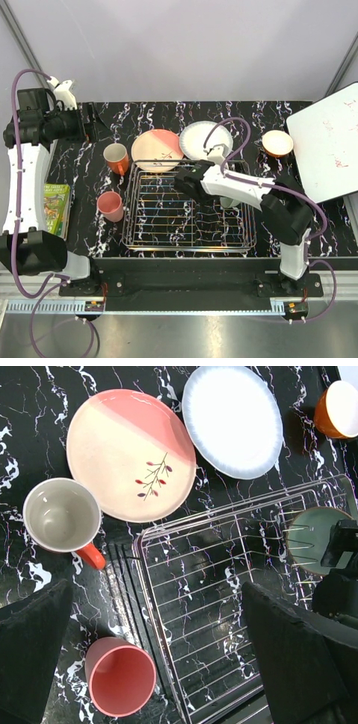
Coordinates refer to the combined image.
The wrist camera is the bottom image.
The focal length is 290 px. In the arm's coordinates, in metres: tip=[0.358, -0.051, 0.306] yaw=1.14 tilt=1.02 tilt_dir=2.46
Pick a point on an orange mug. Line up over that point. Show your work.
Orange mug: at (62, 515)
Going straight down, the gripper lands at: (80, 580)
Error right in the picture: about -0.031 m
Error up in the picture: about 0.089 m
Picture right, in the arm's axes = (cos(yaw), sin(yaw)) = (cos(1.14), sin(1.14)) = (0.418, 0.909)
Picture up, in the arm's axes = (-sin(yaw), cos(yaw)) = (-0.909, 0.418)
Move = error right * picture right + error up * picture up = -0.031 * (0.418, 0.909) + 0.089 * (-0.909, 0.418) = (-0.094, 0.009) m
Goal = tip + move = (0.358, -0.051) + (-0.094, 0.009) = (0.264, -0.042) m
Length of the move = sqrt((-0.094)^2 + 0.009^2) = 0.094 m
Already lined up (within 0.02 m)? 0.094 >= 0.02, so no
